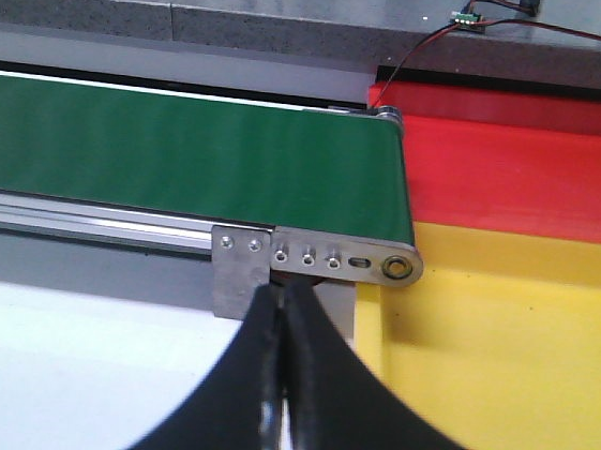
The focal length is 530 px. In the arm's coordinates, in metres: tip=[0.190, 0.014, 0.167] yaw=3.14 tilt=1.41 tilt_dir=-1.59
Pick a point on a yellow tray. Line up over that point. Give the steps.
Yellow tray: at (501, 347)
Spot straight below the gripper: below the image
Offset right in the image ≈ 0.134 m
Offset up in the image ≈ 0.136 m
Image right, in the arm's axes = (cos(yaw), sin(yaw)) = (cos(3.14), sin(3.14)) = (-1.000, 0.002)
Image up, in the arm's axes = (-sin(yaw), cos(yaw)) = (-0.002, -1.000)
Move = offset right × image right + offset up × image up = 0.134 × (-1.000, 0.002) + 0.136 × (-0.002, -1.000) = (-0.134, -0.136) m
Target = tip + move = (0.190, 0.014) + (-0.134, -0.136) = (0.056, -0.122) m
Length of the move = √((-0.134)² + (-0.136)²) = 0.191 m
Already lined up (within 0.02 m)? 0.191 ≥ 0.02, so no
